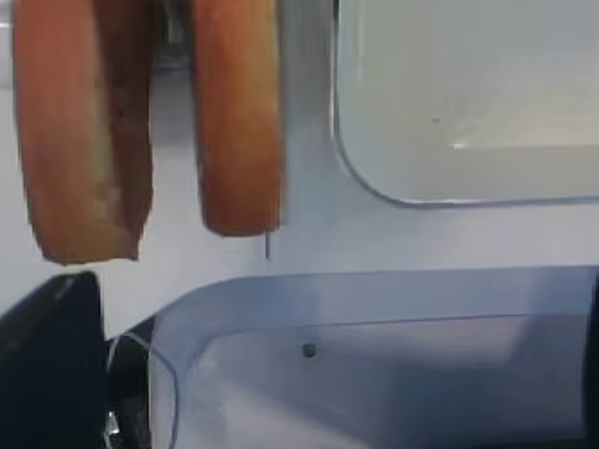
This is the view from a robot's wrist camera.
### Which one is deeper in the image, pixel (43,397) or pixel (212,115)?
Looks like pixel (212,115).

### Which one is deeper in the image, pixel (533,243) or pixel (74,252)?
Looks like pixel (533,243).

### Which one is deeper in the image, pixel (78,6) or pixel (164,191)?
Looks like pixel (164,191).

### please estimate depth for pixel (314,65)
It's about 10.7 inches away.

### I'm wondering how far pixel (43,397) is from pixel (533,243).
~9.1 inches

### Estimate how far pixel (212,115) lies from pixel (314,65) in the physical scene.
About 4.2 inches, straight-line.

